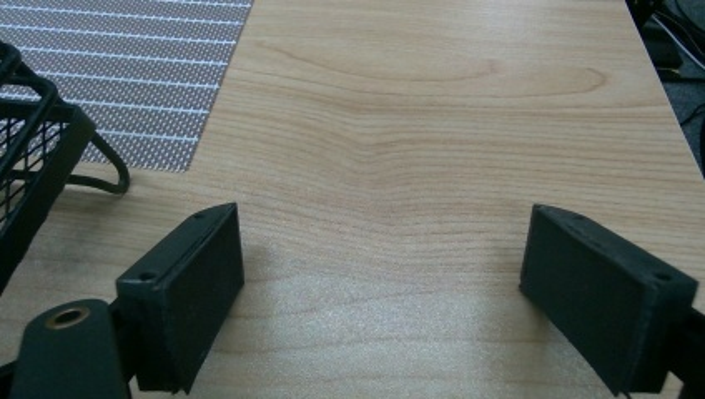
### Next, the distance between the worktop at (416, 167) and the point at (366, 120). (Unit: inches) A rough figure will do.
That's roughly 1 in.

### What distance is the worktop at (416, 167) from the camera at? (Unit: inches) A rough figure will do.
Estimated at 5 in.

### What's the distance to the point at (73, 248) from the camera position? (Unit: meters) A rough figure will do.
The point at (73, 248) sits about 0.11 m away.

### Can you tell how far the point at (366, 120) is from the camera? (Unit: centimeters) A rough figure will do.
Somewhere near 13 cm.

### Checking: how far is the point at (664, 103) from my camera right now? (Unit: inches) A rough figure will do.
Close to 5 in.

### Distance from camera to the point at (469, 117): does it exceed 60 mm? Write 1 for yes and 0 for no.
1

